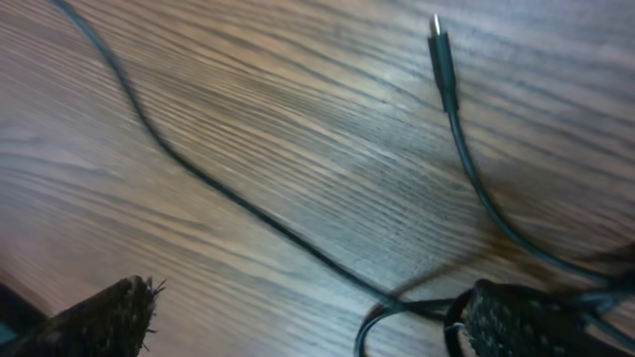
For my depth test, please say which of pixel (474, 254) and pixel (228, 123) is the farther object. Answer in JSON. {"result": "pixel (228, 123)"}
Is pixel (281, 286) less than 0.3 m away from where the picture was taken? Answer in JSON. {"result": true}
From the camera's point of view, which is nearer: pixel (85, 194) or pixel (597, 100)? Answer in JSON. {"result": "pixel (597, 100)"}
How far is pixel (281, 286) located from pixel (474, 254)? Answer in metres. Answer in JSON. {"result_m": 0.120}
Are the camera and pixel (632, 196) separated by more than 0.26 m? Answer in JSON. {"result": false}
Pixel (228, 123) is how far from pixel (632, 196)? Answer in metres. Answer in JSON. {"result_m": 0.201}
